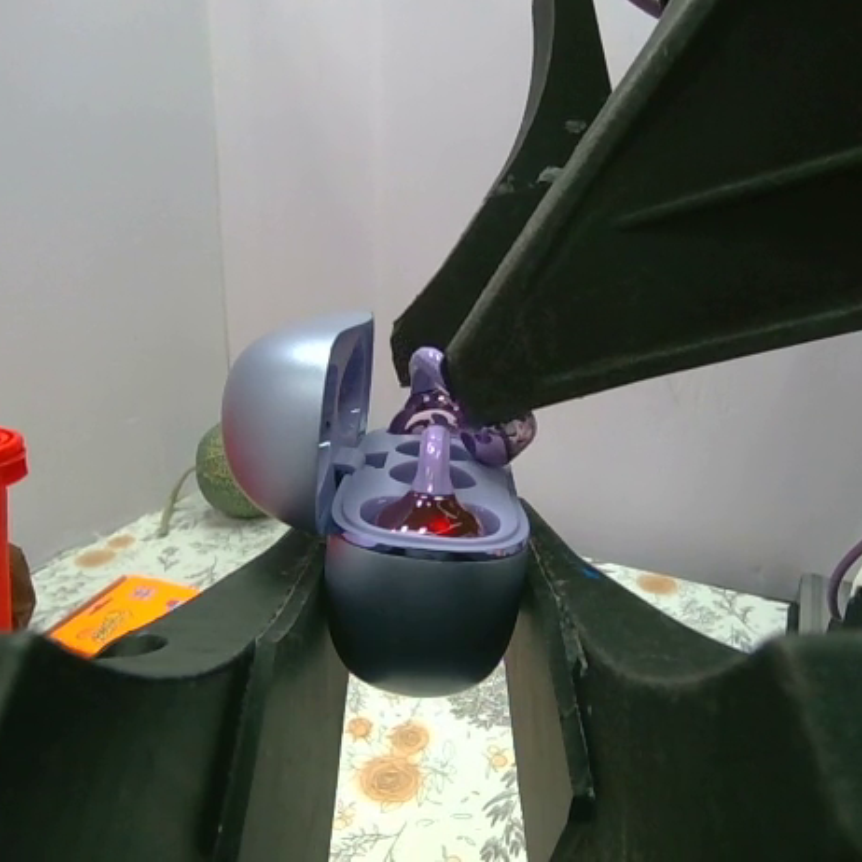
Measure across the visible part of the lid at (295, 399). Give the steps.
Real size: about 2.6 cm
Endpoints: (283, 522), (303, 323)
Size in the image = sqrt((303 - 283)^2 + (522 - 323)^2) = 200 px
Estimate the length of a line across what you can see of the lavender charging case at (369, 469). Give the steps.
Real size: about 5.4 cm
Endpoints: (285, 328), (490, 673)
Size in the image = sqrt((490 - 285)^2 + (673 - 328)^2) = 401 px
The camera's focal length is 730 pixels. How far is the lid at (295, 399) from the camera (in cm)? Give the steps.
Distance from the camera = focal length * real size / size in the image = 730 * 2.6 / 200 = 9.5 cm
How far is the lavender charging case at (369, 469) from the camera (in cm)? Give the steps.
Distance from the camera = focal length * real size / size in the image = 730 * 5.4 / 401 = 9.8 cm
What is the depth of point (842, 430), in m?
0.697
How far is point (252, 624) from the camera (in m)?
0.082
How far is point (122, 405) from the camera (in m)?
0.861
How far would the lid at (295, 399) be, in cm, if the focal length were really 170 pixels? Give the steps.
Distance from the camera = focal length * real size / size in the image = 170 * 2.6 / 200 = 2.2 cm
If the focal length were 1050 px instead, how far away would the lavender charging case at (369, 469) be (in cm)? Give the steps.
Distance from the camera = focal length * real size / size in the image = 1050 * 5.4 / 401 = 14.1 cm
